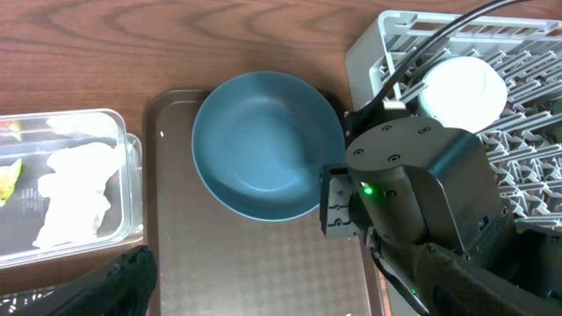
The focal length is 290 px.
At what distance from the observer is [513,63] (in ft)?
1.70

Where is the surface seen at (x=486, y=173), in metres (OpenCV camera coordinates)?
(0.100, 0.007, 0.140)

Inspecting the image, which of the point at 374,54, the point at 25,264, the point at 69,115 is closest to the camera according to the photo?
the point at 69,115

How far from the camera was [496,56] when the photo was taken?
51.6 centimetres

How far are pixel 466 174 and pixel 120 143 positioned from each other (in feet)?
1.18

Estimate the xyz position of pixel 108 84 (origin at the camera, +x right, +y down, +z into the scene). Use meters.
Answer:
(-0.241, -0.102, 0.390)

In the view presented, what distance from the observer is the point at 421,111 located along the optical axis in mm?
434

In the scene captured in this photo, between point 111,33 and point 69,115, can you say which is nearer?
point 69,115

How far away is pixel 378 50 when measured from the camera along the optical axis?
0.40 metres

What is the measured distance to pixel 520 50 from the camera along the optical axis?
0.53 m

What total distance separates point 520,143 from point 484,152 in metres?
0.48

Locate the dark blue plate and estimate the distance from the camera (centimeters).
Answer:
(263,145), 41.4 centimeters

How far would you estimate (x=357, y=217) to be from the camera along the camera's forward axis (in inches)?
9.97

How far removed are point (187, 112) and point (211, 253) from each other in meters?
0.20

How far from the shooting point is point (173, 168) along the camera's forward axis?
381 mm

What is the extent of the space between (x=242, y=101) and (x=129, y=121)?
155 millimetres

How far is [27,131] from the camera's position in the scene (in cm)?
32.1

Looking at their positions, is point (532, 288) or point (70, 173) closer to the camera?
point (532, 288)

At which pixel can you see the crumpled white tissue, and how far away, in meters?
[75,193], 0.318 meters
